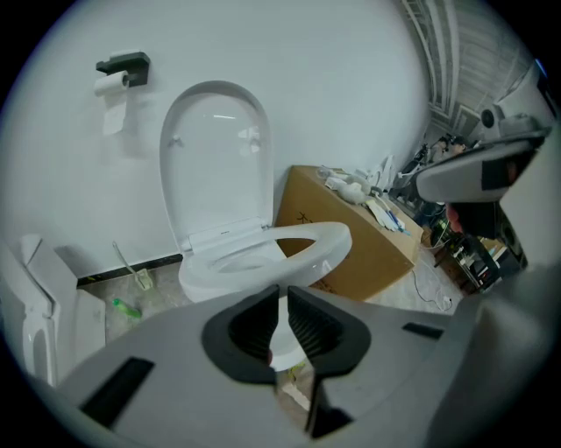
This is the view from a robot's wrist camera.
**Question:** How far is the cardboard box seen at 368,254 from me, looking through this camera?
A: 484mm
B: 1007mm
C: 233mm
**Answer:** A: 484mm

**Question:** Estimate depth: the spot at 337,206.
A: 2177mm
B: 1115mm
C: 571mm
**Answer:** C: 571mm

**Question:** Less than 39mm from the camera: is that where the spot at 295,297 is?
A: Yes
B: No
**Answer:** B: No

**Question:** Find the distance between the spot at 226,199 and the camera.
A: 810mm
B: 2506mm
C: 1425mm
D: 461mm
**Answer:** D: 461mm

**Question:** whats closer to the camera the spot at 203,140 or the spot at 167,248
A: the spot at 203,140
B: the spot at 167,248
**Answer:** A: the spot at 203,140

